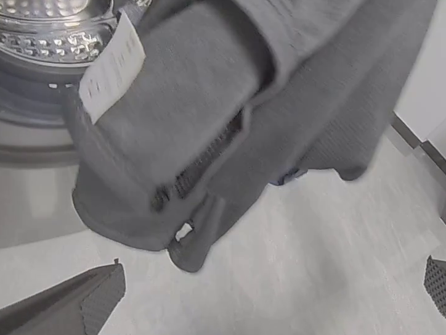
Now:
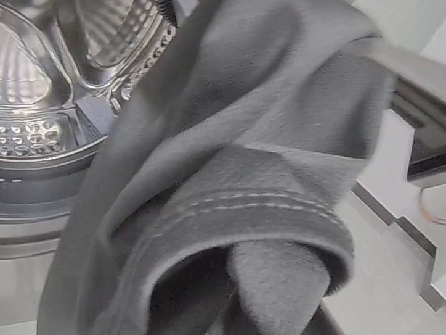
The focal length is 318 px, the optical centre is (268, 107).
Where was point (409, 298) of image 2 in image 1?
[431, 219]
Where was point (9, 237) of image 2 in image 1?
[61, 142]
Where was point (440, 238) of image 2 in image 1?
out of view
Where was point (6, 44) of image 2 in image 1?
out of view
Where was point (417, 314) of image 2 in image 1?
[437, 236]
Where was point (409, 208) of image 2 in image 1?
[436, 133]
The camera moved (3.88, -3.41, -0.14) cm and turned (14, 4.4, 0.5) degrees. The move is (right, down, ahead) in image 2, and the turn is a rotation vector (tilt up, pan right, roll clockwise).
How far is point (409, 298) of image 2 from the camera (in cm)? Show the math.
Match in image 1: (431, 219)
Lens distortion: too large to triangulate
Depth ≈ 147.3 cm
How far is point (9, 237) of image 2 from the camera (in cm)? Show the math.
Match in image 1: (61, 142)
Lens distortion: too large to triangulate
Depth ≈ 29.8 cm
